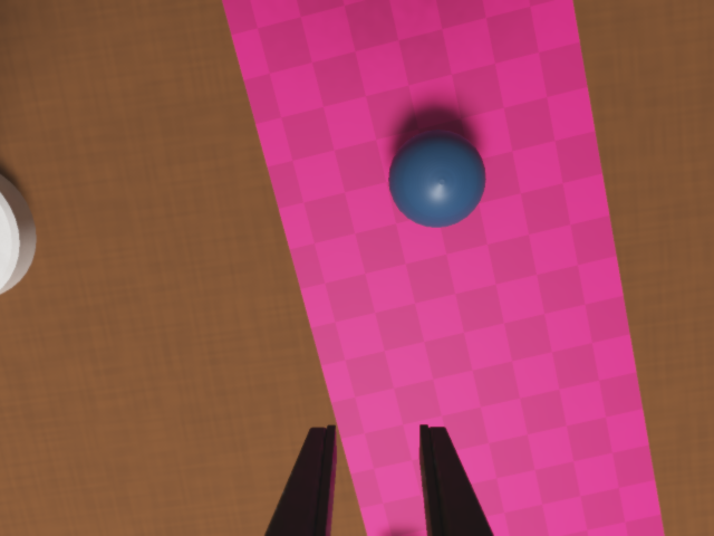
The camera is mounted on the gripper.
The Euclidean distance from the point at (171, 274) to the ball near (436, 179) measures 188 mm.
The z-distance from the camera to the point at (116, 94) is 390 mm.
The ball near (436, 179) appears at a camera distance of 337 mm.
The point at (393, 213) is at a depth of 398 mm.
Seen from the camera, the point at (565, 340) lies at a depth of 411 mm.
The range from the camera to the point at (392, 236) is 400 mm.
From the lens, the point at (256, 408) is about 428 mm away.
